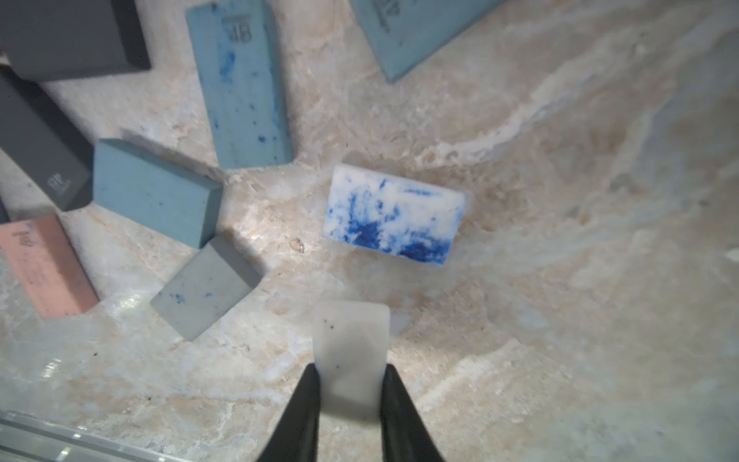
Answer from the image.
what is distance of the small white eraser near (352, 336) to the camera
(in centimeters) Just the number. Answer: 8.1
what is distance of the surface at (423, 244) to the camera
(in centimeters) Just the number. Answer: 8.9
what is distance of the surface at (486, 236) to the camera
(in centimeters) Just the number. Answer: 9.6
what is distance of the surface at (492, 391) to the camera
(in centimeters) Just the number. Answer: 11.7
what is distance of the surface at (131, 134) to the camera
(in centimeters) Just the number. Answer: 10.0
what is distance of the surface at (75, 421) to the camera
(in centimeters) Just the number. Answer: 16.4
